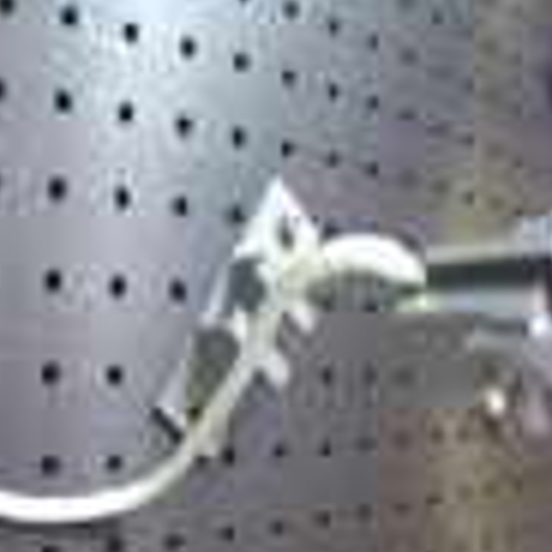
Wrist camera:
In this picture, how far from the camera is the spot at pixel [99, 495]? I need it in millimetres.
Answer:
about 215 millimetres
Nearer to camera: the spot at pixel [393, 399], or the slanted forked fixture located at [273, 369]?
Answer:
the slanted forked fixture located at [273, 369]
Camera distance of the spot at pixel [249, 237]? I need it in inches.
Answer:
about 10 inches
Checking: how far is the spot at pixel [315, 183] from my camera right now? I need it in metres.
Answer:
about 0.28 metres
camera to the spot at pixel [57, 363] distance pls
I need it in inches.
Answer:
about 8 inches
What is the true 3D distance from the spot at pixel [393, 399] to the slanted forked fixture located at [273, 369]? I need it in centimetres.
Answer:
about 9 centimetres
